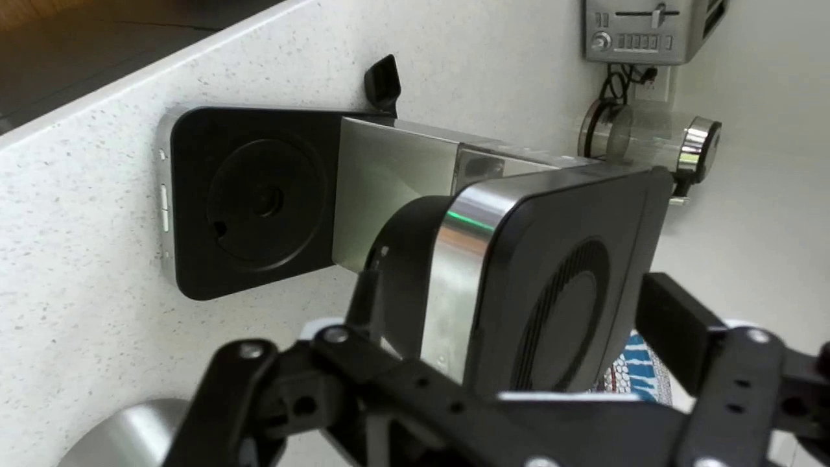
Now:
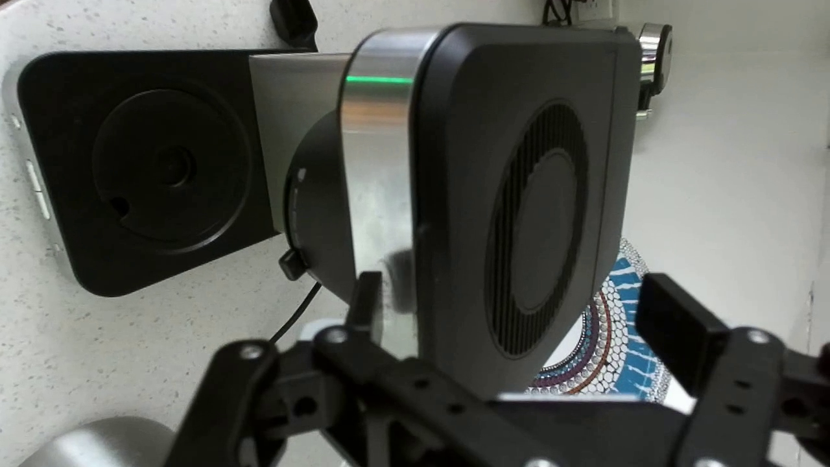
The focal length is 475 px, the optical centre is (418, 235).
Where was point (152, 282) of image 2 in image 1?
[229, 292]
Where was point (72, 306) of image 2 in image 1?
[163, 301]
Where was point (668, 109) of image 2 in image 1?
[706, 198]
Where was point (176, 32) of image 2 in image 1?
[288, 90]
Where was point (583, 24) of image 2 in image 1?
[638, 105]
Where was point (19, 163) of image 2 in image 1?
[154, 184]
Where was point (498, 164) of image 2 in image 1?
[538, 288]
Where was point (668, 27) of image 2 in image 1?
[717, 124]
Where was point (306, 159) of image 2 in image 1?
[389, 237]
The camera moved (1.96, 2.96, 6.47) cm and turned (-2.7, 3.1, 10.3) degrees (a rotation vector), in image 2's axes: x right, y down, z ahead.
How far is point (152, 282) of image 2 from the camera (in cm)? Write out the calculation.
In image 1: (229, 292)
Lens distortion: small
Corrected for the turn = (229, 292) rotated by (2.7, -3.1, -10.3) degrees = (212, 306)
Shift in x = 212 - 152 = 60 px
Pixels from centre = 212 - 418 = -206 px
Depth = (focal length * move right - pixels from centre * move ahead) / shift = (475 * 1.96 - (-206) * 6.47) / 60 = (931 - (-1332.82)) / 60 = 2263.82 / 60 = 37.7 cm
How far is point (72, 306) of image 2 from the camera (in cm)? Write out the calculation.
In image 1: (163, 301)
Lens distortion: small
Corrected for the turn = (163, 301) rotated by (2.7, -3.1, -10.3) degrees = (146, 328)
Shift in x = 146 - 72 = 74 px
Pixels from centre = 146 - 418 = -272 px
Depth = (focal length * move right - pixels from centre * move ahead) / shift = (475 * 1.96 - (-272) * 6.47) / 74 = (931 - (-1759.84)) / 74 = 2690.84 / 74 = 36.4 cm
